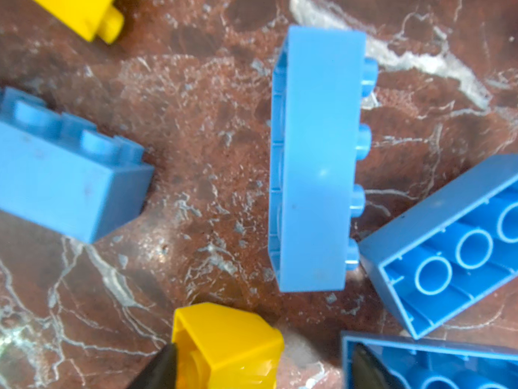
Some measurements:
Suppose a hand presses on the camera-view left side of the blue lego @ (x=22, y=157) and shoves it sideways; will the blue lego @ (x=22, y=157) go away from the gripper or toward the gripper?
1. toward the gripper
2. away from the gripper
1
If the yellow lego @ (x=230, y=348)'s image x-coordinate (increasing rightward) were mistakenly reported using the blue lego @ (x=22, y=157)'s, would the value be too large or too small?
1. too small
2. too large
1
